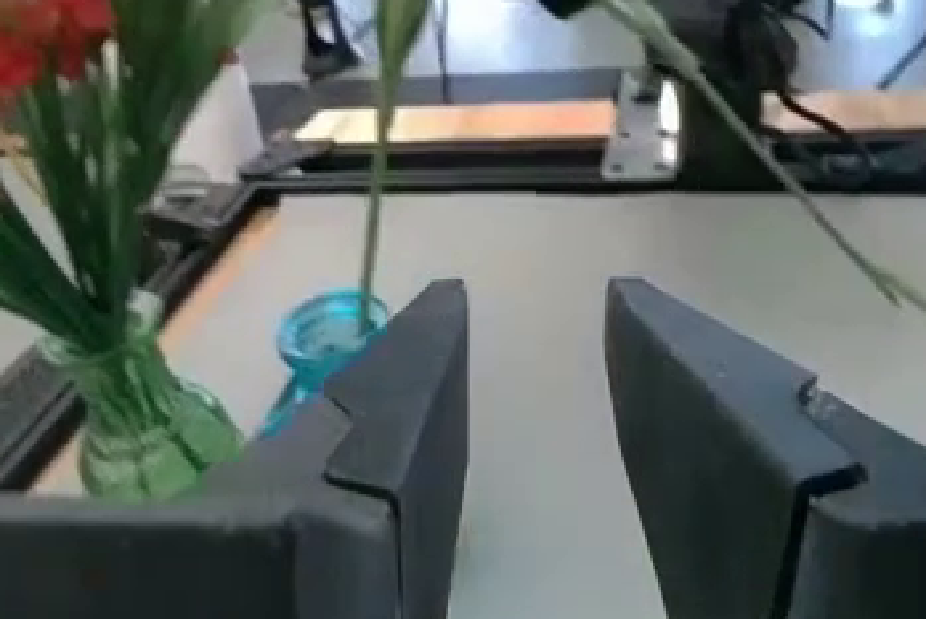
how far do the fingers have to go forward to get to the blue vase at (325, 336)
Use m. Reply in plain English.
0.201 meters.
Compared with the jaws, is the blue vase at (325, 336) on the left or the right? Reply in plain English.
Going by the photo, left.
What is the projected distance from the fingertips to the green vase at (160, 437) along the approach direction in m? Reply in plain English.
0.209 meters.
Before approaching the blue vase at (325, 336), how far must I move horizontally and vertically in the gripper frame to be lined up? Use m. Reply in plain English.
Move the gripper 0.063 meters left and 0.116 meters down.
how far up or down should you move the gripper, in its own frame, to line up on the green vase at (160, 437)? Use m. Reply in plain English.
The gripper should go 0.170 meters down.
